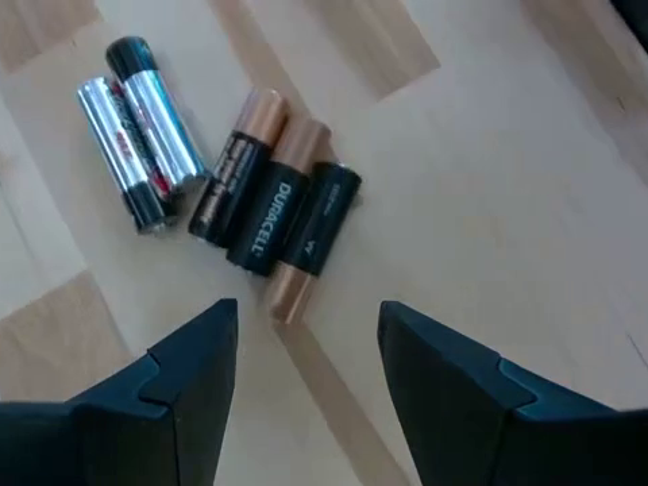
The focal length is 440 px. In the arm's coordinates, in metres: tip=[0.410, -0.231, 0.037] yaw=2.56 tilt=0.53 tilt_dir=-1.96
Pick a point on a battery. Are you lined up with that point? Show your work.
Battery: pixel (131, 166)
Spot straight below the gripper: (315, 323)
Gap right in the picture ≈ -0.053 m
Gap up in the picture ≈ 0.046 m
Picture right, in the arm's axes = (cos(yaw), sin(yaw)) = (cos(2.56), sin(2.56)) = (-0.836, 0.549)
Picture up, in the arm's axes = (-sin(yaw), cos(yaw)) = (-0.549, -0.836)
Move = gap right × picture right + gap up × picture up = -0.053 × (-0.836, 0.549) + 0.046 × (-0.549, -0.836) = (0.019, -0.068) m
Target = tip + move = (0.410, -0.231) + (0.019, -0.068) = (0.429, -0.299) m
Length of the move = √(0.019² + (-0.068)²) = 0.071 m
Lined up (within 0.02 m)? 0.071 ≥ 0.02, so no
